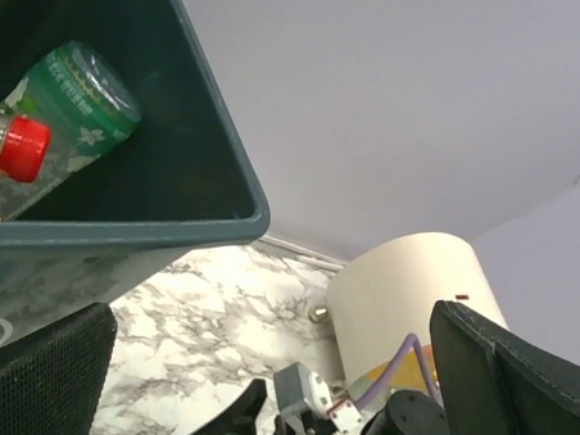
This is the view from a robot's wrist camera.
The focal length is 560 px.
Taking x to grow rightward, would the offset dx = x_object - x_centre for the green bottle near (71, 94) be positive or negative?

negative

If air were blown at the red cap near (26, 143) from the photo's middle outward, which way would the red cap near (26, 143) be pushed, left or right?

left

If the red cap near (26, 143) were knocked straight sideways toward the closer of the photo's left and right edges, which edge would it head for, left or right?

left

